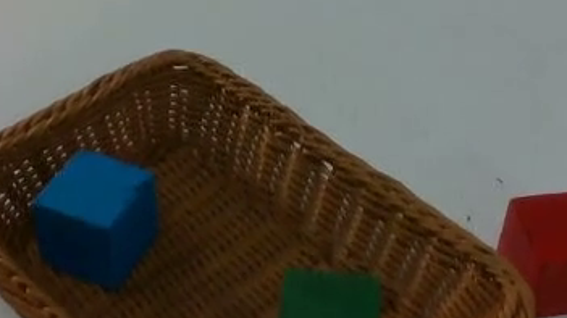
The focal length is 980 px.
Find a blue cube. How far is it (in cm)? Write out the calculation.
Position in the image: (94, 213)
Edges: (73, 275), (116, 161)
Size in the image = √((116 - 73)² + (275 - 161)²) = 122 px
Real size ≈ 6.9 cm
Distance = focal length · real size / size in the image = 980 · 6.9 / 122 = 55.4 cm
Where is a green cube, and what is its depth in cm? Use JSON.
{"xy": [328, 307], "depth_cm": 47.3}
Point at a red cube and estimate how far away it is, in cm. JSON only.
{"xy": [561, 241], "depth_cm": 52.3}
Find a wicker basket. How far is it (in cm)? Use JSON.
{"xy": [260, 194], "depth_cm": 59.3}
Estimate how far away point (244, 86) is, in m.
0.591
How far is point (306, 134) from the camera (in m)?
0.560
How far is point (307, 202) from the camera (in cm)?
56.6
